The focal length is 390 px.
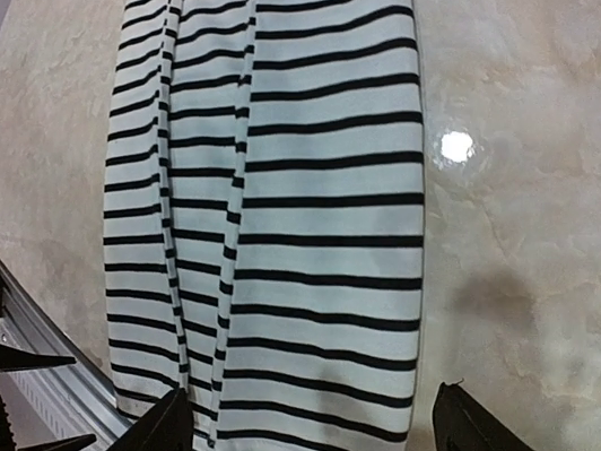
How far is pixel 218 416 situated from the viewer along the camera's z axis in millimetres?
207

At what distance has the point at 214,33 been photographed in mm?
220

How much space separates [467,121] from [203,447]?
0.243 metres

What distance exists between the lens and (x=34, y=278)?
319 mm

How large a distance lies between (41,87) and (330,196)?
35.0 cm

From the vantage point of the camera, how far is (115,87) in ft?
0.846

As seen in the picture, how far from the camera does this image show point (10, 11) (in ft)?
1.350

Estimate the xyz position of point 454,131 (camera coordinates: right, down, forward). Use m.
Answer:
(0.070, -0.042, 0.162)

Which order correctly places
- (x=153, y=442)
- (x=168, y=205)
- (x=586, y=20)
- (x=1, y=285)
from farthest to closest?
(x=1, y=285) > (x=168, y=205) > (x=586, y=20) > (x=153, y=442)

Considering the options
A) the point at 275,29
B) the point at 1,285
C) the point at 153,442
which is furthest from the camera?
the point at 1,285

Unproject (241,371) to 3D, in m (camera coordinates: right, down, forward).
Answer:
(-0.033, 0.081, 0.203)

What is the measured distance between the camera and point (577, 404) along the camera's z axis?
13.3 centimetres

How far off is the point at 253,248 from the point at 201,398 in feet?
0.349

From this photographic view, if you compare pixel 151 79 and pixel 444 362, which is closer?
pixel 444 362

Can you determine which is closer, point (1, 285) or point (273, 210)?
point (273, 210)

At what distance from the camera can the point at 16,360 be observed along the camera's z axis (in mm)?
201

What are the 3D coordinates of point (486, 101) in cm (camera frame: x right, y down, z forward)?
(8.5, -5.6, 15.5)

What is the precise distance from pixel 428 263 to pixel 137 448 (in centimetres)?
14.0

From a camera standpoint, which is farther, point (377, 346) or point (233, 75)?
point (233, 75)

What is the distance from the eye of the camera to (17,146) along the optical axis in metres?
0.348

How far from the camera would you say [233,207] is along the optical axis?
20.6 centimetres

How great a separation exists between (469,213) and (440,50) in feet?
0.260

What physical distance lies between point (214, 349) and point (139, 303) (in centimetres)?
6.7
